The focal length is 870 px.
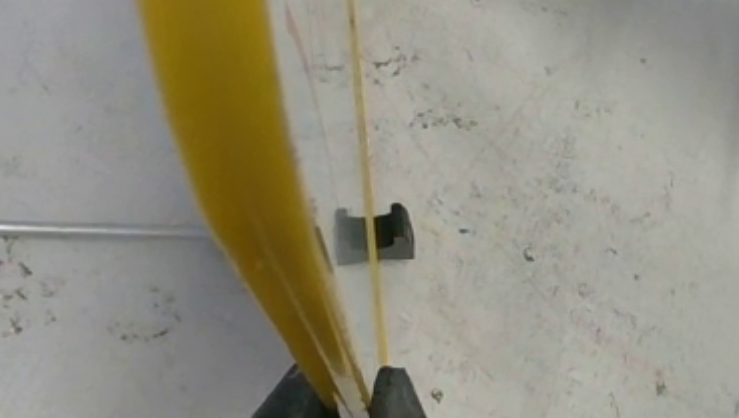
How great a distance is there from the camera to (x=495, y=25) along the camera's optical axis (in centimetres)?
41.1

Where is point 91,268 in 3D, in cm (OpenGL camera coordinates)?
(-9.5, -2.1, -29.9)

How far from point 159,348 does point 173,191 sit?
59 millimetres

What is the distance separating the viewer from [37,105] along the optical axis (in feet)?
1.031

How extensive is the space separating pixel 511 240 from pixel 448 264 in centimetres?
3.3

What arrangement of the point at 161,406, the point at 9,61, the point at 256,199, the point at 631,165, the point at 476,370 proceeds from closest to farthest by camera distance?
the point at 256,199 < the point at 161,406 < the point at 9,61 < the point at 476,370 < the point at 631,165

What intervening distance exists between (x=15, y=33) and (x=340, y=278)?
0.148 metres

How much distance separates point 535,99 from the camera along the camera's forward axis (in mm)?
403

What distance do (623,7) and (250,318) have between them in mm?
261

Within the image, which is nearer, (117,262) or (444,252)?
(117,262)

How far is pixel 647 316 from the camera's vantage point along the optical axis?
0.380m

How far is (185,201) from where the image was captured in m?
0.321

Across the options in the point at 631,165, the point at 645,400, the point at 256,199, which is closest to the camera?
the point at 256,199

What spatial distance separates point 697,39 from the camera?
461 millimetres

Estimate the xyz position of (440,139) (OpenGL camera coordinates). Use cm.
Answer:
(3.1, 2.9, -37.4)

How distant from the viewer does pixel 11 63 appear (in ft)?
1.040

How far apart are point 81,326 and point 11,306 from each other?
23mm

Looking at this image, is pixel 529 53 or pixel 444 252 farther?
pixel 529 53

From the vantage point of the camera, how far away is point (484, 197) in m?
0.372

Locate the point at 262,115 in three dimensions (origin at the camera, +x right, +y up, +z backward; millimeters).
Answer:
(-7, 6, -61)

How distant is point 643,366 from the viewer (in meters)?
0.369

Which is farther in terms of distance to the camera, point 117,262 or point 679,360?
point 679,360

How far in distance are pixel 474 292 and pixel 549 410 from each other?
2.21 inches
